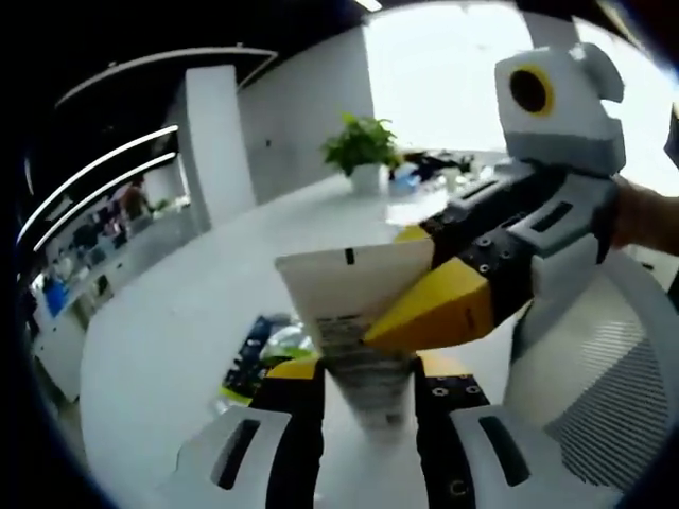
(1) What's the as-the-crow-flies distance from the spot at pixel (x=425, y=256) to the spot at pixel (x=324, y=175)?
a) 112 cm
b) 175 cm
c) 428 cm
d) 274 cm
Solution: d) 274 cm
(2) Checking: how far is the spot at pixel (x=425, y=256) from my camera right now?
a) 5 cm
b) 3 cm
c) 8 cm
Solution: c) 8 cm
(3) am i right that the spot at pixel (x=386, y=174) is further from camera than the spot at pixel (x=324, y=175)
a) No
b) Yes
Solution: a) No
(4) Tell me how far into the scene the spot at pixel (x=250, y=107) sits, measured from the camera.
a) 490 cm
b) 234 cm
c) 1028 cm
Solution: b) 234 cm
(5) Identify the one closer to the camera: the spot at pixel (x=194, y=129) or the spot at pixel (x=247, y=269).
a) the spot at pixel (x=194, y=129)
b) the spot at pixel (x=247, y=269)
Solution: b) the spot at pixel (x=247, y=269)
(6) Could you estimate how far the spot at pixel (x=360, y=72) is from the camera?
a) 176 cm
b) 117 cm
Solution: a) 176 cm
